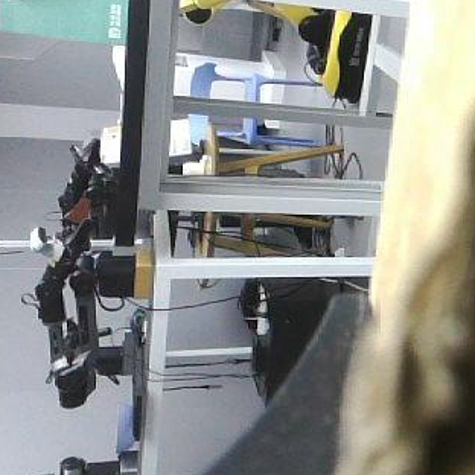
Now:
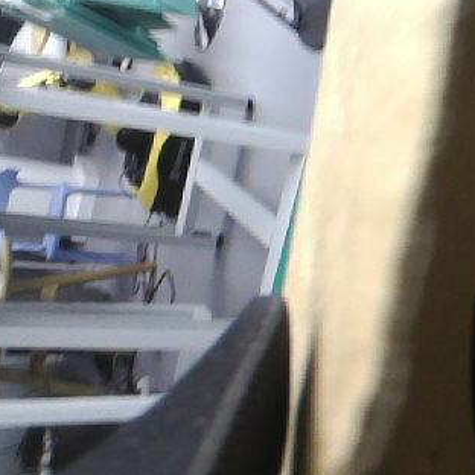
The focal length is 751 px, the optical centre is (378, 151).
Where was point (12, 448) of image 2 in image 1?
[234, 299]
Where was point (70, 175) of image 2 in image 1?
[261, 69]
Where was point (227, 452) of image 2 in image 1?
on the gripper
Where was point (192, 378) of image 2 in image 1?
on the gripper
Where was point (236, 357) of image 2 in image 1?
on the gripper
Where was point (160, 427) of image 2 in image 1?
on the gripper
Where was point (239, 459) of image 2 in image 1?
on the gripper
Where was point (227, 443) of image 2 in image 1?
on the gripper
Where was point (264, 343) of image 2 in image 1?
on the gripper
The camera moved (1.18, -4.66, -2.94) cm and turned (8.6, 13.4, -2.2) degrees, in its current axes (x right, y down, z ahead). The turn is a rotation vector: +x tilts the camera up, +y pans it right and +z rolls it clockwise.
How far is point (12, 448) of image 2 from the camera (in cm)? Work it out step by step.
Same point in image 1: (234, 299)
Lens distortion: too large to triangulate
Estimated depth ≈ 312.3 cm
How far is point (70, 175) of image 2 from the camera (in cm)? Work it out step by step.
Same point in image 1: (261, 69)
Lens distortion: small
Corrected for the turn = (261, 69) rotated by (-8.6, -13.4, 2.2) degrees = (73, 173)
Disparity in x = 73 − 70 = 3 px, too small to triangulate
Estimated depth ≈ 610.7 cm
